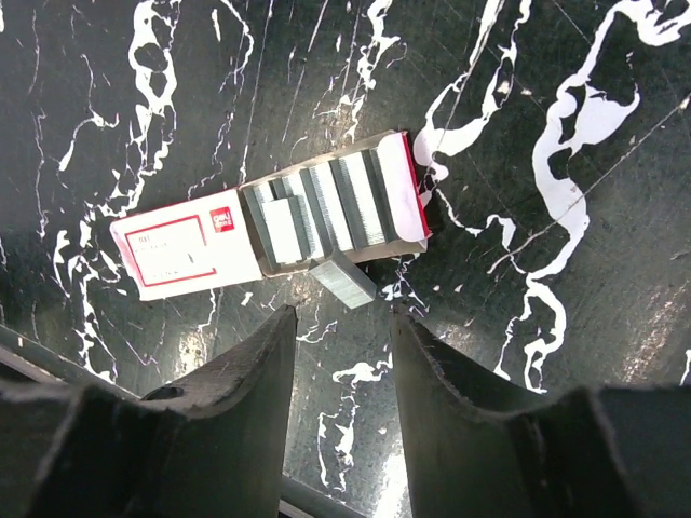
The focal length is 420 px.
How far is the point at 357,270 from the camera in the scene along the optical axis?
0.540ft

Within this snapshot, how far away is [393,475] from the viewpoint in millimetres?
197

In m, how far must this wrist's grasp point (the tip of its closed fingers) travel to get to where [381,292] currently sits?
0.03

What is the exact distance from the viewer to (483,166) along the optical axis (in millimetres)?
147

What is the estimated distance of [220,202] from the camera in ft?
0.56

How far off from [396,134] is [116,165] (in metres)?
0.14

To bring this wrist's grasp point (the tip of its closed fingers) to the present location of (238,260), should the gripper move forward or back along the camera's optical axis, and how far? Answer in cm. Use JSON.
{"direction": "forward", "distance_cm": 2.8}

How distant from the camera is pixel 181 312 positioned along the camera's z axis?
0.21m

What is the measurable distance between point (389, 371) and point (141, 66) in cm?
17.0

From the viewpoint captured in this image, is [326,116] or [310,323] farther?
[310,323]

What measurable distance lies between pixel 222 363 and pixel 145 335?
15.7cm

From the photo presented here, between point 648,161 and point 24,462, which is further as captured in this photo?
point 648,161

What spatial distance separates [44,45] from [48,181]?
0.214 ft

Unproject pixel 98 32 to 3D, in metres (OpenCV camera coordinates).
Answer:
(-0.110, -0.101, 0.184)

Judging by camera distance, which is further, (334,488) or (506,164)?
(334,488)

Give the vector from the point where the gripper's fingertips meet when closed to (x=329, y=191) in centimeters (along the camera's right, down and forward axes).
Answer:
(-0.6, -4.7, 1.5)

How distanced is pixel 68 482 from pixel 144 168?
0.19 meters

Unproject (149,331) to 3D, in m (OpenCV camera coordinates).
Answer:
(-0.107, 0.036, 0.225)

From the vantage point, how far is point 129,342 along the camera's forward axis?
0.23 metres

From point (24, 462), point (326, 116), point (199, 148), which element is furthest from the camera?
point (199, 148)

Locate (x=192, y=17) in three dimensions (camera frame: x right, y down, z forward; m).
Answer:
(-0.063, -0.098, 0.167)

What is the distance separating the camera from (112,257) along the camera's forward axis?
218 millimetres

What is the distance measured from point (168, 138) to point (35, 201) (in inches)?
3.98

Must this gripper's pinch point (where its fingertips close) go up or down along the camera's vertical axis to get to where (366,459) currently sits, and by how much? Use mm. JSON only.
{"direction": "down", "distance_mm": 73}

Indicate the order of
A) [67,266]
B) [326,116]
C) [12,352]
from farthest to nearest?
[12,352] > [67,266] > [326,116]

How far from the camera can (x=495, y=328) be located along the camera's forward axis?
0.528 ft

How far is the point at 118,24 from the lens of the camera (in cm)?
17.9
